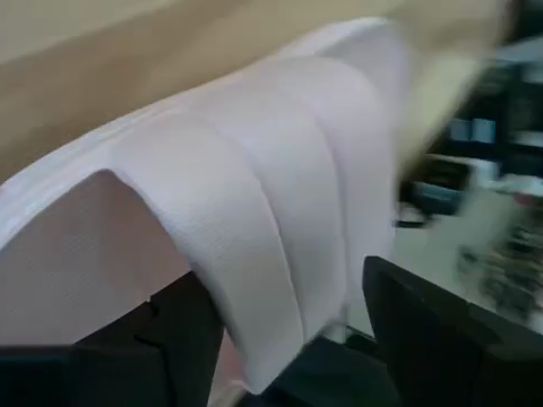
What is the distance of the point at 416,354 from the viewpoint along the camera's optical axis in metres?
0.08

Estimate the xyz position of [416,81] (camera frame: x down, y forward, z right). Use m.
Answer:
(-0.104, 0.317, 0.125)

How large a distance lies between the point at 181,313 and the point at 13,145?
7.3 centimetres

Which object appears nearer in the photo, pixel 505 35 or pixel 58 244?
pixel 58 244

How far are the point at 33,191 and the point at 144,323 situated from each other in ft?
0.17

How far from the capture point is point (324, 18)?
195 mm

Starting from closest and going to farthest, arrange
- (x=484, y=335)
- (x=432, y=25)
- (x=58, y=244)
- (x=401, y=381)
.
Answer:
(x=484, y=335)
(x=401, y=381)
(x=58, y=244)
(x=432, y=25)

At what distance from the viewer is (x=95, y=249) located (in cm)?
11.3

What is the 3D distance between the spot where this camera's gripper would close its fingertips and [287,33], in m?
0.12

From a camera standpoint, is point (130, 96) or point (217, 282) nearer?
point (217, 282)

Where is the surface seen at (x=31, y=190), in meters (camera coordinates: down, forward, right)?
(-0.003, 0.090, -0.060)

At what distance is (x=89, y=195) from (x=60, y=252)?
1.9 centimetres

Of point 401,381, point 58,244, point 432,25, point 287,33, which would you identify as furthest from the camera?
point 432,25

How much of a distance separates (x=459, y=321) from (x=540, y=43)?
65.3 centimetres

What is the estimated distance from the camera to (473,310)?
0.07 metres

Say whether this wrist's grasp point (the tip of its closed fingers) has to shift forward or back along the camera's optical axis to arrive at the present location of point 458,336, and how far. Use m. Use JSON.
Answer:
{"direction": "back", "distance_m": 0.046}

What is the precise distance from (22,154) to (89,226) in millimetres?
27

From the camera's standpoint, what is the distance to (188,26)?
0.13 m

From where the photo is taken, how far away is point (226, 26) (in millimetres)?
147

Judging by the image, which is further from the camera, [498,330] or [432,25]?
[432,25]

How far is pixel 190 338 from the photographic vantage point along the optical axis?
0.229 ft

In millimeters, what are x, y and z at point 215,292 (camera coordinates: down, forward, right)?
(21, 87, -13)

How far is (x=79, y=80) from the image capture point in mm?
109

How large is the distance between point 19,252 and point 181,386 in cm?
6.5

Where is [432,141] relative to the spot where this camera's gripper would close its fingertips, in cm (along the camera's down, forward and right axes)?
(-8.5, 27.8, 16.1)

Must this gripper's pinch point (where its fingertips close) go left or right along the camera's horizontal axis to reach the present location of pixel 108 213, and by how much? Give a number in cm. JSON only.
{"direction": "left", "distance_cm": 5.8}

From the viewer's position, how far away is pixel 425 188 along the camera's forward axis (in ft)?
1.01
